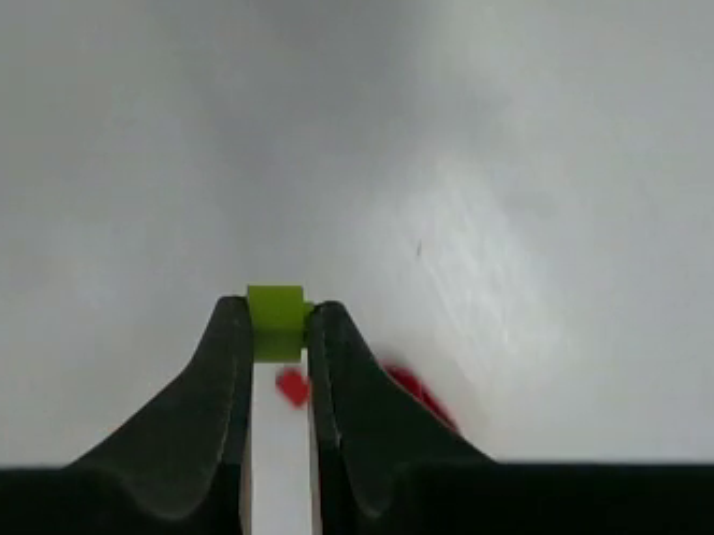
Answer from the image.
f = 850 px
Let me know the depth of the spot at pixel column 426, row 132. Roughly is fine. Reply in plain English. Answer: That's 14 inches.
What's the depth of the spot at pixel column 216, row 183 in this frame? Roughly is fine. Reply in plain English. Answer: Estimated at 14 inches.
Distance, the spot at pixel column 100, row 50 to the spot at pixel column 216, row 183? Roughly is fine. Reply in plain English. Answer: roughly 3 inches
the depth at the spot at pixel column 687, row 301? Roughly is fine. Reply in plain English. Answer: Maybe 15 inches.
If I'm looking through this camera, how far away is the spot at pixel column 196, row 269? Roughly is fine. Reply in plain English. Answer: The depth is 15 inches.
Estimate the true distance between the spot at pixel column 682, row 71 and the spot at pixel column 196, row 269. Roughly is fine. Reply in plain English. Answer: Roughly 9 inches.
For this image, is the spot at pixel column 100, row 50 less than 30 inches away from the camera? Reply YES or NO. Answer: YES.
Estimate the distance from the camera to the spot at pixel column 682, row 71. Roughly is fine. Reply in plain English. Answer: Maybe 14 inches.
